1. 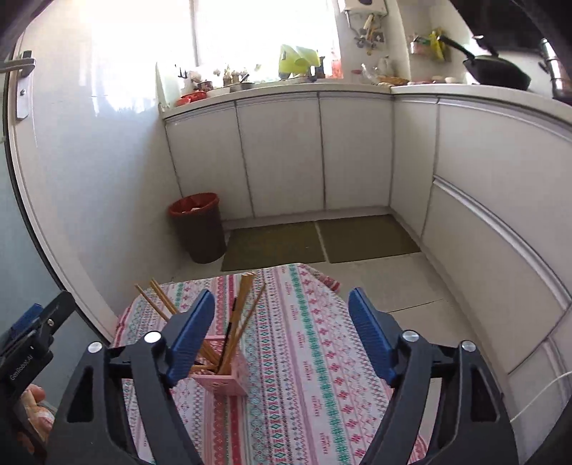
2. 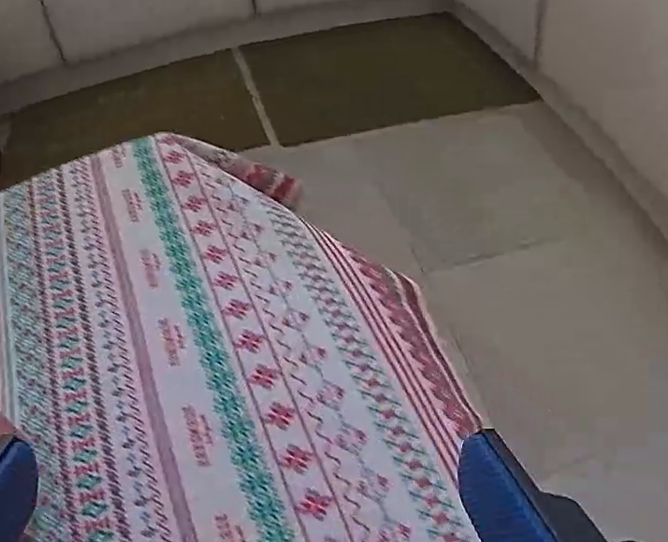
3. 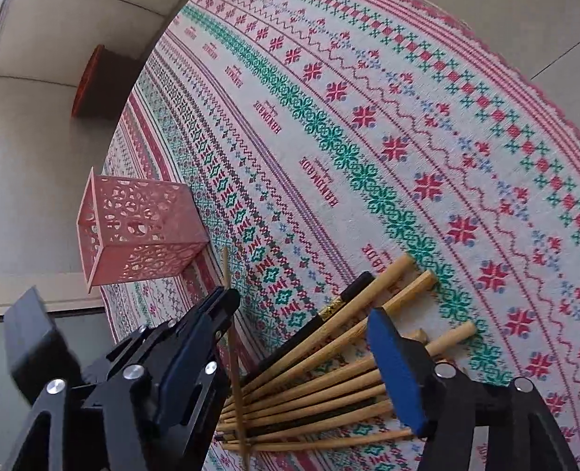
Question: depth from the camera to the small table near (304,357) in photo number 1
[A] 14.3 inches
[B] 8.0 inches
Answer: A

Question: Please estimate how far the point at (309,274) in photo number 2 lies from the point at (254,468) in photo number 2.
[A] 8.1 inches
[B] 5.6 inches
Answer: B

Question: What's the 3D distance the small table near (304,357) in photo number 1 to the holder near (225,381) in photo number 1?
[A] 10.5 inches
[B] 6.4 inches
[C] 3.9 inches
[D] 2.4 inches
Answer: B

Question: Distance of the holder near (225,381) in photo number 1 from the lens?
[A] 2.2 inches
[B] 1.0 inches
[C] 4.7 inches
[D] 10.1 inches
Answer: D

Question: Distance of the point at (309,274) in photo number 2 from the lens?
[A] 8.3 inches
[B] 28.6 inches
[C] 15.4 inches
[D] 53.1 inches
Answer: C

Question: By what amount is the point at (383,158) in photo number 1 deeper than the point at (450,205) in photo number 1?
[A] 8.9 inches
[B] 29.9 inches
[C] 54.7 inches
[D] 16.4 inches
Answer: D

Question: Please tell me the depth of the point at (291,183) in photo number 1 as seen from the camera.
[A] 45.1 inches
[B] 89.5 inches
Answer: A

